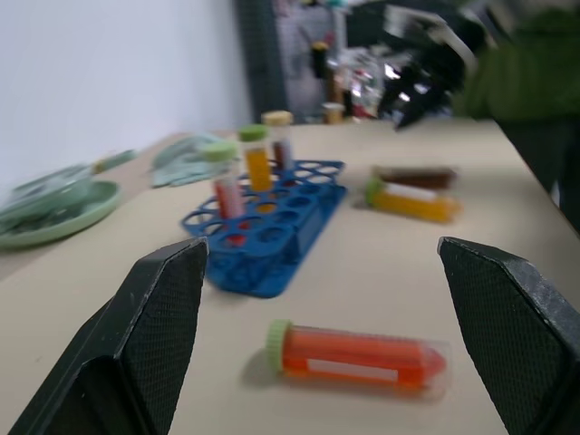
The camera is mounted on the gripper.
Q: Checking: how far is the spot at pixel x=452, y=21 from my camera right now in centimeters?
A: 38.9 cm
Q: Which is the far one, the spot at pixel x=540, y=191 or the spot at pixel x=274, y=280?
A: the spot at pixel x=540, y=191
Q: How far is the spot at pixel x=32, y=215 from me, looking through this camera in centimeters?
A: 49.4 cm
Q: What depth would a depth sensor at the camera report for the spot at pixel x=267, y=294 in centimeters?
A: 31.9 cm
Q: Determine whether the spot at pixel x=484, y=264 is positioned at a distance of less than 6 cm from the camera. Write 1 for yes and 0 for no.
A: 0
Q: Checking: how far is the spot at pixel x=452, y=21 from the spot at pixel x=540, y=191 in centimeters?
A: 22.9 cm
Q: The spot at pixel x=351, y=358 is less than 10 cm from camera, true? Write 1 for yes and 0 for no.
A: 0
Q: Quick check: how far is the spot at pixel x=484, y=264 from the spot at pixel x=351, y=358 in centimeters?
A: 16.6 cm
